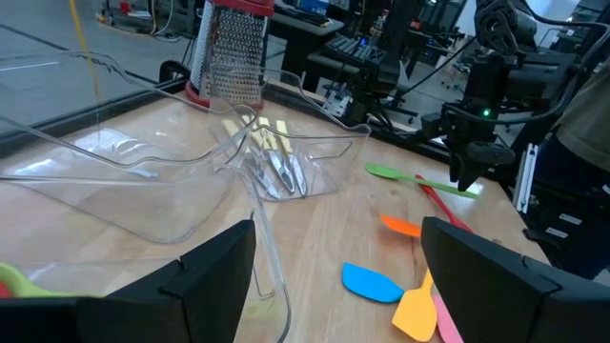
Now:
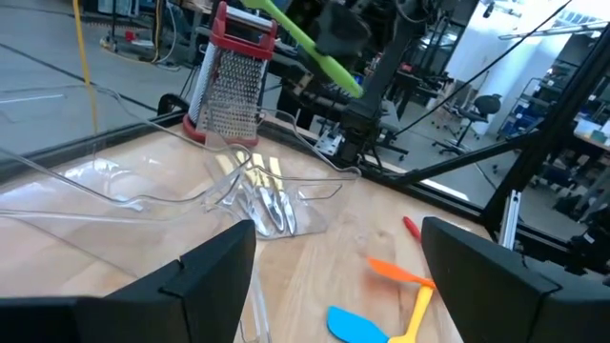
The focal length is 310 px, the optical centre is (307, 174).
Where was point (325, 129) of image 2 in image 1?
[332, 91]
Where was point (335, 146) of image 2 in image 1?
[343, 107]
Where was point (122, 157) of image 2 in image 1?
[127, 126]
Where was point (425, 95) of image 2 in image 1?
[435, 54]
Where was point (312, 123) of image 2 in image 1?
[318, 86]
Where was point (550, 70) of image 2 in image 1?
[570, 19]
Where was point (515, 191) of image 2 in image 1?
[531, 144]
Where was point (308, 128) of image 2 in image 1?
[314, 91]
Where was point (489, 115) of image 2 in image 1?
hidden
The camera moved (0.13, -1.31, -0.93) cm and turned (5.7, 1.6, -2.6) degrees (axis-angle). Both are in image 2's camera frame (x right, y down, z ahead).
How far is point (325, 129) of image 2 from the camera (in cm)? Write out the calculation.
In image 1: (332, 91)
Lens distortion: small
Without the rotation = (332, 91) rotated by (-5.7, -1.6, 2.6) degrees = (326, 124)
Disparity in y = 124 - 129 = -5 px, too small to triangulate
Estimated depth ≈ 88.0 cm
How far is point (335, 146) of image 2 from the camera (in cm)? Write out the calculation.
In image 1: (343, 107)
Lens distortion: small
Without the rotation = (343, 107) rotated by (-5.7, -1.6, 2.6) degrees = (336, 140)
Disparity in y = 140 - 146 = -6 px, too small to triangulate
Estimated depth ≈ 77.6 cm
